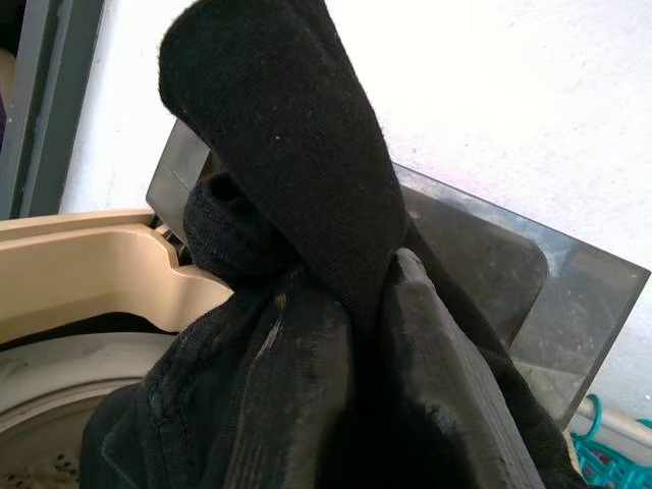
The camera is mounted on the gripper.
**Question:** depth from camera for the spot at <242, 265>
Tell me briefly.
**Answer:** The spot at <242, 265> has a depth from the camera of 8.6 cm.

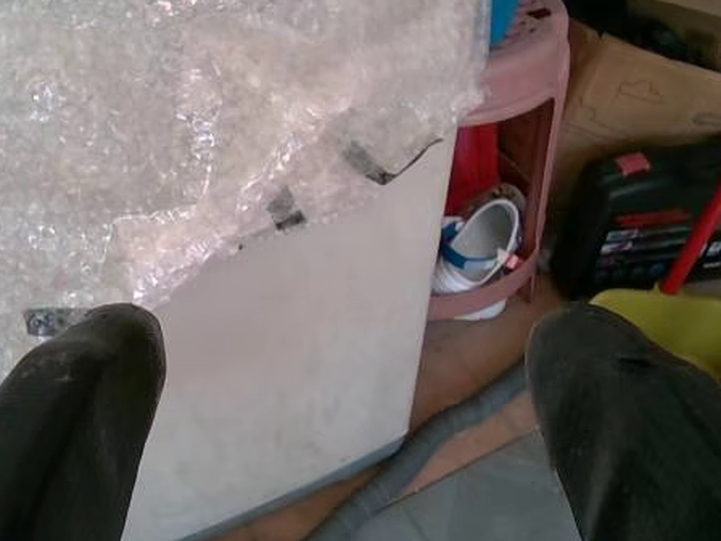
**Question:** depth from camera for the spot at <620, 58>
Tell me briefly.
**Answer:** The spot at <620, 58> has a depth from the camera of 90.4 cm.

